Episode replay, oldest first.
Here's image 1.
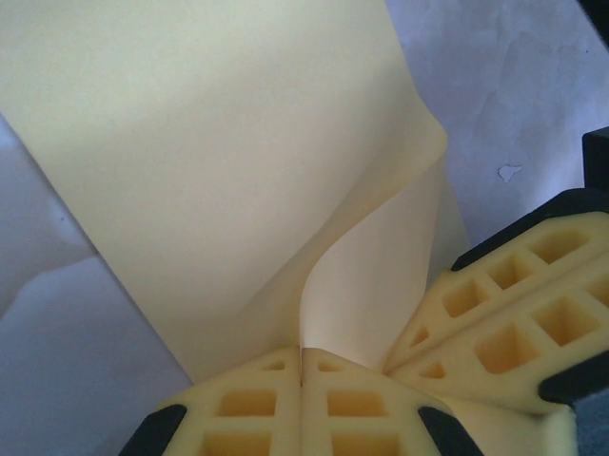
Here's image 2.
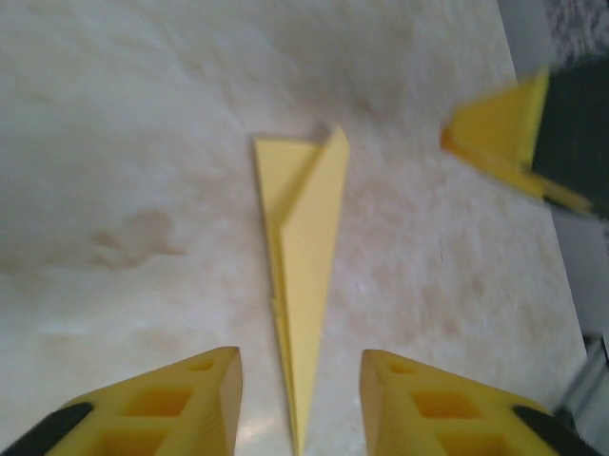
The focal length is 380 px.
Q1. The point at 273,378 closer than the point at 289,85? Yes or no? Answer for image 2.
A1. yes

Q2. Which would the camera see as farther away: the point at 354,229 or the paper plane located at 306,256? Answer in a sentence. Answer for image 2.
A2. Given the point at 354,229 and the paper plane located at 306,256, the farther one from the lens is the point at 354,229.

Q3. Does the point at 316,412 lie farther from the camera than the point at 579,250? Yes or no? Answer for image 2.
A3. no

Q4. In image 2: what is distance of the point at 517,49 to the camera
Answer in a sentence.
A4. The distance from the camera to the point at 517,49 is 622 millimeters.

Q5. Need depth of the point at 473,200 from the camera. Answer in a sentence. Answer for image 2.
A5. The z-distance from the camera to the point at 473,200 is 407 millimeters.

